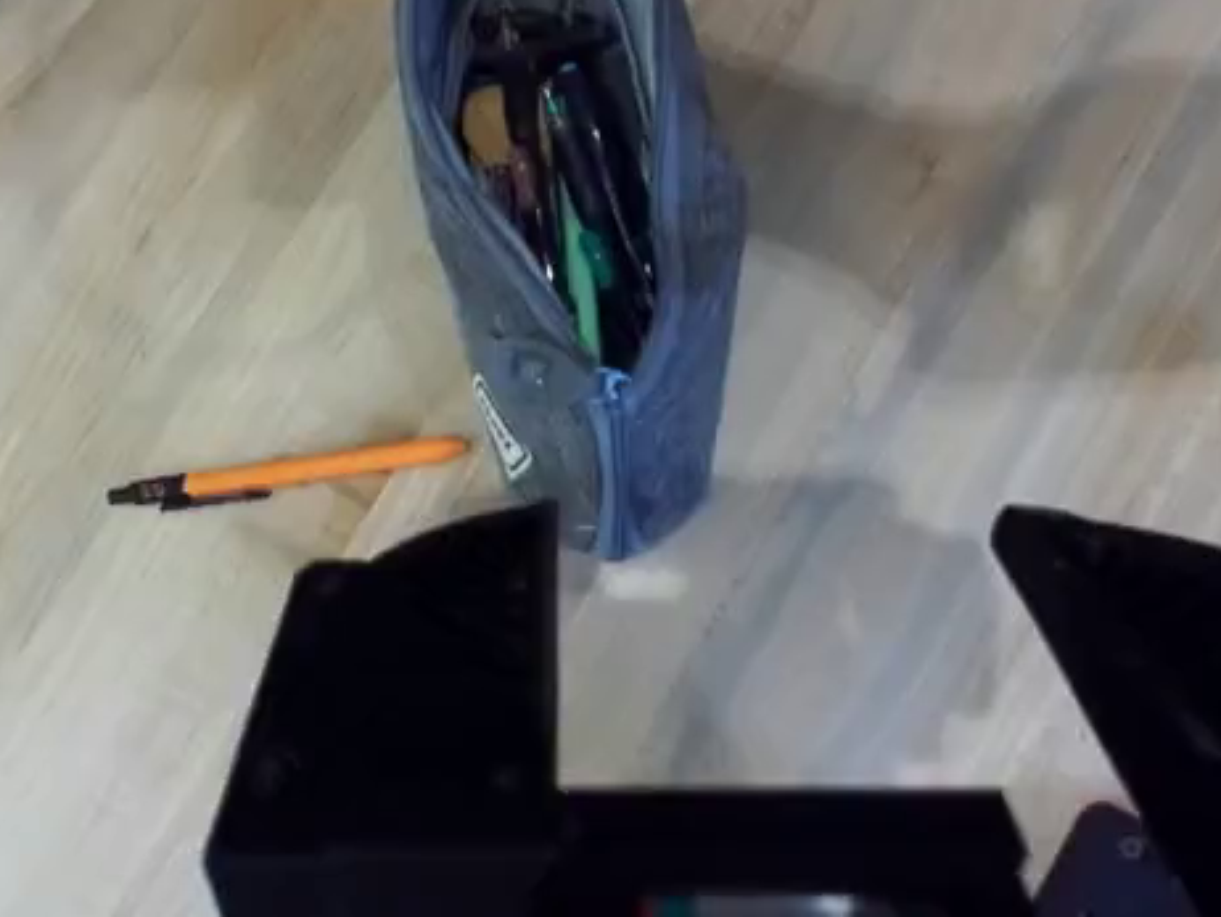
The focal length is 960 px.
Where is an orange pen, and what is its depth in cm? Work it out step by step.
Pixel: (225, 484)
Endpoints: (109, 502), (465, 450)
Apparent size = √((465 − 109)² + (502 − 450)²) = 360 px
Real size ≈ 14.5 cm
Distance from the camera = focal length × real size ÷ apparent size = 960 × 14.5 ÷ 360 = 38.7 cm
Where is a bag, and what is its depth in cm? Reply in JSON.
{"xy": [601, 429], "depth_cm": 29.7}
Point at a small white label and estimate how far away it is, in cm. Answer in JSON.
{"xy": [511, 453], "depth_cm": 34.0}
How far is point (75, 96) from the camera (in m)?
0.418
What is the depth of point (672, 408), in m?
0.317
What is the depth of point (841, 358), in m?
0.381
